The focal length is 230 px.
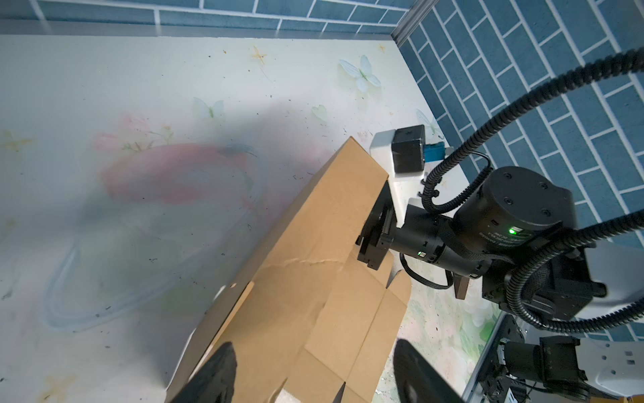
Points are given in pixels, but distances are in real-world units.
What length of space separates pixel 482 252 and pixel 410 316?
235 mm

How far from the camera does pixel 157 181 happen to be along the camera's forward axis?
0.870ft

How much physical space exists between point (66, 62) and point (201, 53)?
0.496ft

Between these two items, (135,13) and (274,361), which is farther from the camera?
(135,13)

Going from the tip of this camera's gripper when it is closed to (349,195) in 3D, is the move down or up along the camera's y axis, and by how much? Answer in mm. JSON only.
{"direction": "up", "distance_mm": 66}

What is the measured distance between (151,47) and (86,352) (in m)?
0.341

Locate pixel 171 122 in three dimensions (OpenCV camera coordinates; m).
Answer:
(-0.185, -0.112, 0.290)

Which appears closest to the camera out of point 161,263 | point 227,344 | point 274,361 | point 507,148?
point 227,344

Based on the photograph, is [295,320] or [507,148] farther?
[507,148]

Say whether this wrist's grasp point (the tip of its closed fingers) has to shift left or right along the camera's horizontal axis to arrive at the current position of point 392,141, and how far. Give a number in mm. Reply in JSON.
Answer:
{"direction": "right", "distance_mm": 67}

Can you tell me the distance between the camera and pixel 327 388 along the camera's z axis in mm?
293

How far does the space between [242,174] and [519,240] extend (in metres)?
0.308

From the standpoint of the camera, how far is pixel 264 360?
0.141 meters

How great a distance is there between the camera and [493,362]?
460mm

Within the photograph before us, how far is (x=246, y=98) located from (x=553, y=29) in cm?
63.5

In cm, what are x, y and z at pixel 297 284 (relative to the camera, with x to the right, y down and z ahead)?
(-1.2, 4.5, 15.7)

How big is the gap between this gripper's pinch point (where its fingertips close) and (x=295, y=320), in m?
0.060

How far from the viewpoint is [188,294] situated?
0.252 metres

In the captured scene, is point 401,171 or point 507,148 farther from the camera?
point 507,148

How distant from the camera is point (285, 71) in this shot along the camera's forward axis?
40.6 centimetres

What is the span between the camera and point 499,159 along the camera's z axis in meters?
0.608

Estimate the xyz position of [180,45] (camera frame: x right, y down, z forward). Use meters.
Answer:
(-0.192, -0.228, 0.323)

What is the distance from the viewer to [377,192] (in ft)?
0.656

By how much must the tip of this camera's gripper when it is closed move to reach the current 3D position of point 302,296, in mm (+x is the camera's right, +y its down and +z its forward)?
(-9, 2, 62)

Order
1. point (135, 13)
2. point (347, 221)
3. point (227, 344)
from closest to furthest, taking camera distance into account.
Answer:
point (227, 344) → point (347, 221) → point (135, 13)

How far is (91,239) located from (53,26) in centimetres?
24.1

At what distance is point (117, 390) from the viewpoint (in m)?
0.207
